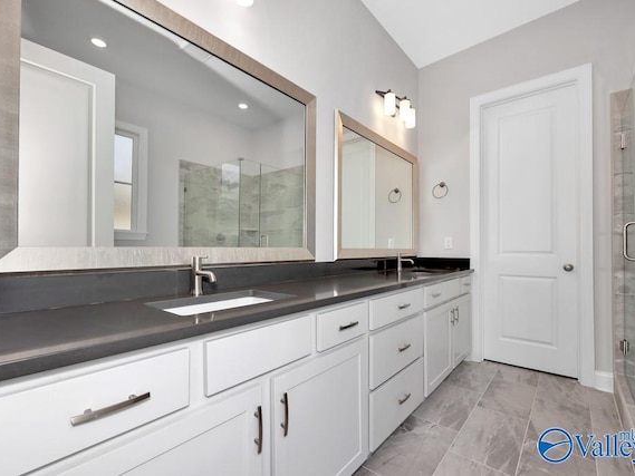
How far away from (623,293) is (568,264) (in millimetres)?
370

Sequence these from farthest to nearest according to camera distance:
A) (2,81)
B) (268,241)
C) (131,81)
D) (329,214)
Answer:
(329,214) > (268,241) > (131,81) > (2,81)

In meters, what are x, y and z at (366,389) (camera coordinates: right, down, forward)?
(0.21, 0.66, 1.40)

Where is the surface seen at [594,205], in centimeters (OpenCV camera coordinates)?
(199, -23, 234)

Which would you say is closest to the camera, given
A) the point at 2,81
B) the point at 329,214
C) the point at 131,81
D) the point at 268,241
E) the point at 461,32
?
the point at 2,81

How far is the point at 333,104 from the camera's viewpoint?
6.94ft

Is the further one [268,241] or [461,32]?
[461,32]

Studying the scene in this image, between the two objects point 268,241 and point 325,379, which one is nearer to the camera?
point 325,379

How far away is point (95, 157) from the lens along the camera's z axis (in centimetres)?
106

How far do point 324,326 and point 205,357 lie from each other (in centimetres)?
48

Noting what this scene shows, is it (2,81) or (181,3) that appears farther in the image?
(181,3)

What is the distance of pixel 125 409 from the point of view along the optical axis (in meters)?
0.66

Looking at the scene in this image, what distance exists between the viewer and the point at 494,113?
2835 millimetres

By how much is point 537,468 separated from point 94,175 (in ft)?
7.12

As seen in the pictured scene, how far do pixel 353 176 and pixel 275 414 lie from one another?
5.38 ft

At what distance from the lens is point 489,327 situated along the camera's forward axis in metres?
2.83

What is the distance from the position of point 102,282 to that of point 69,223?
0.21 metres

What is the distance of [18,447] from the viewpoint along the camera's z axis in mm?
534

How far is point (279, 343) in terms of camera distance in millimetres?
1009

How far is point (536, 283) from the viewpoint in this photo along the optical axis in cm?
262

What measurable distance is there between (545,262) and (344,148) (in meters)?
1.85

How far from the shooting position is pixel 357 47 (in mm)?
2354

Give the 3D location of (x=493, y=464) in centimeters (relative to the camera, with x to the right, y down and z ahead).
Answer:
(80, 103, 148)
